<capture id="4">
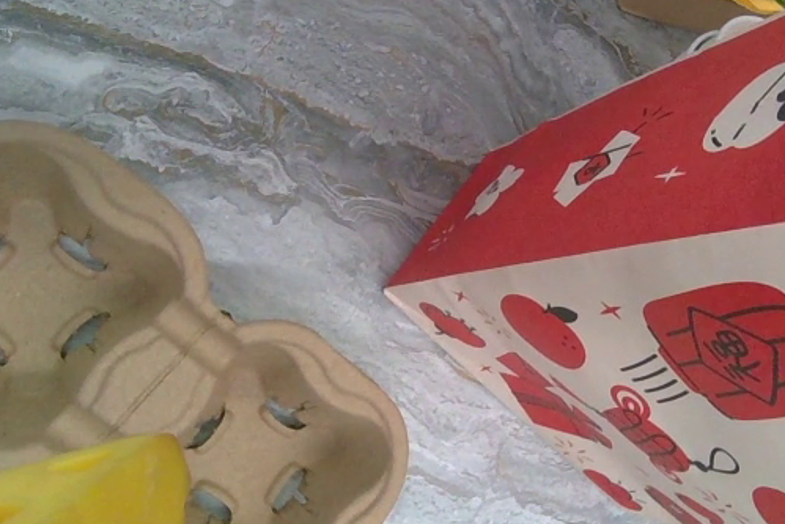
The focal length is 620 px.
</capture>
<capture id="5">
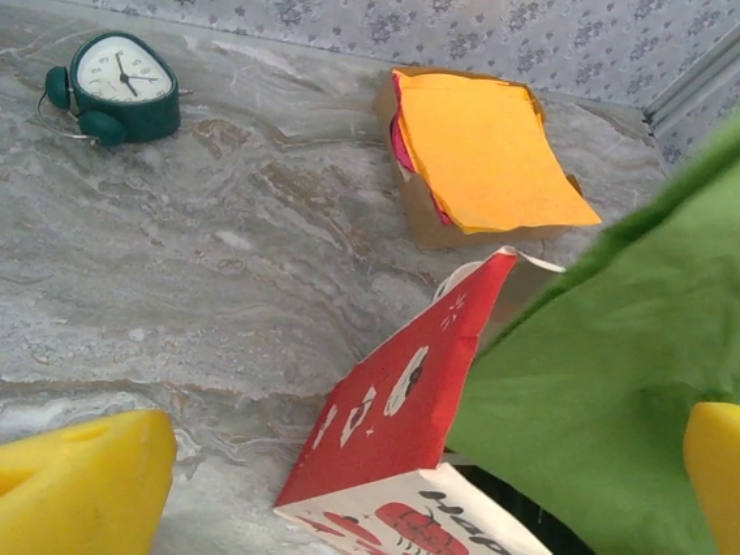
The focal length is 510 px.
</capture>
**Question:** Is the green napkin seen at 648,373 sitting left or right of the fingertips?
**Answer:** To line up with the green napkin seen at 648,373, the gripper must shift right.

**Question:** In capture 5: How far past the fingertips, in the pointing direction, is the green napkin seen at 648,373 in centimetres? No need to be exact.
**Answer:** In the gripper's forward direction, the gap from the tips to the green napkin seen at 648,373 measures 13 cm.

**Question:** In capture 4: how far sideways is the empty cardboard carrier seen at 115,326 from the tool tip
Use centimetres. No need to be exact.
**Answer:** The lateral move that lines the hand up with the empty cardboard carrier seen at 115,326 is 15 cm to the left.

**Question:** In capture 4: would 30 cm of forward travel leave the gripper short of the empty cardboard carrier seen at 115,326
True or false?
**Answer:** false

